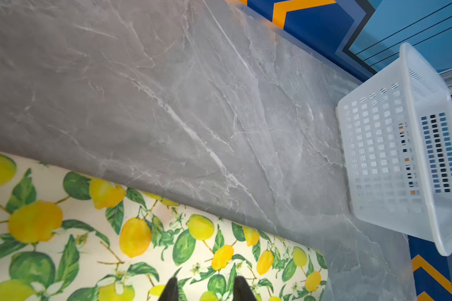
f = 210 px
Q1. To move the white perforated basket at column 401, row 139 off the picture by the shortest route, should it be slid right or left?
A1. right

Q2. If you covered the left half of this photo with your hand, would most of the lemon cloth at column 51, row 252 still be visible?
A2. no

